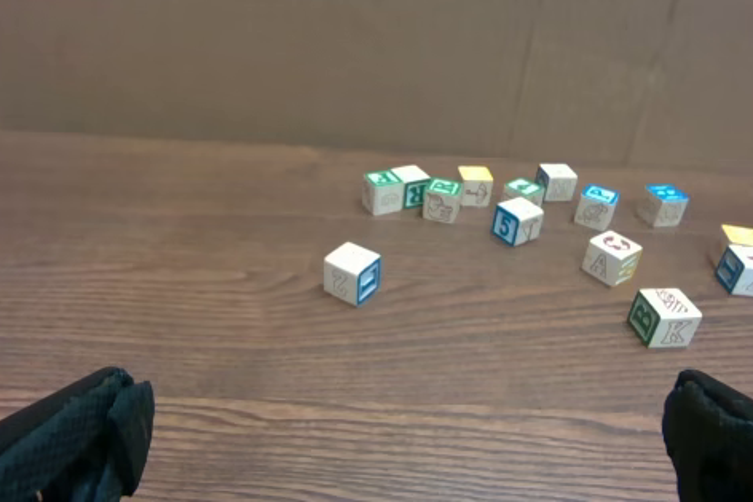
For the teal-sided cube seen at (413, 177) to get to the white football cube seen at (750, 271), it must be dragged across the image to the right.
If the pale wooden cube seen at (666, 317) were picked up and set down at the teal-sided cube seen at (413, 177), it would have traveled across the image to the left.
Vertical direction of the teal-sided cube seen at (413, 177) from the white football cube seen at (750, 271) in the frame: up
